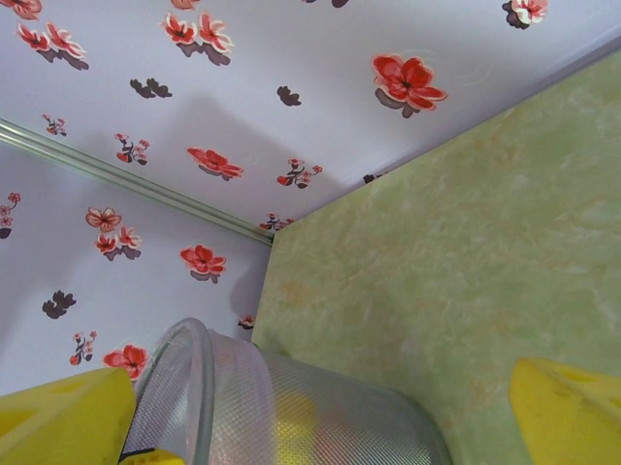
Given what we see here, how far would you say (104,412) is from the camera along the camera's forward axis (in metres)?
0.084

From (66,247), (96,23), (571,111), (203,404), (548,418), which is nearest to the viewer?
(548,418)

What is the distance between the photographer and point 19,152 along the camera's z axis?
30.45 inches

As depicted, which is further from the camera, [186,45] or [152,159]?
[152,159]

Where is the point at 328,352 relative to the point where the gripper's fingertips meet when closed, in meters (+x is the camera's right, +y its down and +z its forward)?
(0.023, 0.161, 0.532)

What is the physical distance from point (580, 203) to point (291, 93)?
403 mm

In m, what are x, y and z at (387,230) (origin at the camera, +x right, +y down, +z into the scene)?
(0.121, -0.005, 0.615)

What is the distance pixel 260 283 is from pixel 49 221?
494 millimetres

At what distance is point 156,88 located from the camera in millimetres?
611

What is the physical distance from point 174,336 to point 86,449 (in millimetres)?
363

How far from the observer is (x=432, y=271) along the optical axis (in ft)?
1.655

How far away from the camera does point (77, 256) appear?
0.787 meters

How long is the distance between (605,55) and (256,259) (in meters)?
0.817

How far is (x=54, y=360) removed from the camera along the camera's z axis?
0.719 m

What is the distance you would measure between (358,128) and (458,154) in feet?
0.536

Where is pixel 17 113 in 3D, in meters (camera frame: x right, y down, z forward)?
(-0.577, -0.234, 0.730)

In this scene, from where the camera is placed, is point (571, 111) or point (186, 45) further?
point (186, 45)

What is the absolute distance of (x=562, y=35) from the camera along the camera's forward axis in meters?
0.420

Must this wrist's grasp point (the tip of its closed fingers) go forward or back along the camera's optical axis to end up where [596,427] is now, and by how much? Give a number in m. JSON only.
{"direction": "back", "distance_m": 0.028}

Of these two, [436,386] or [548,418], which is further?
[436,386]

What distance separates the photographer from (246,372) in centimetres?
28.1

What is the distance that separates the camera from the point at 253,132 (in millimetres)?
669

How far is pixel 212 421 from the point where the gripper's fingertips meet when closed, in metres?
0.187

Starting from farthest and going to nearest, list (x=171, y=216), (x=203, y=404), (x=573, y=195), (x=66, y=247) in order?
(x=171, y=216), (x=66, y=247), (x=573, y=195), (x=203, y=404)

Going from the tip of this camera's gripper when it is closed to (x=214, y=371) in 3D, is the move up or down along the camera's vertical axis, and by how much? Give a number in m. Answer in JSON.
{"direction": "down", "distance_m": 0.062}

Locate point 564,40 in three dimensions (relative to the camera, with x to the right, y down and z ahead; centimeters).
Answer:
(28.6, -22.0, 42.5)

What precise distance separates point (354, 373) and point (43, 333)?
604 millimetres
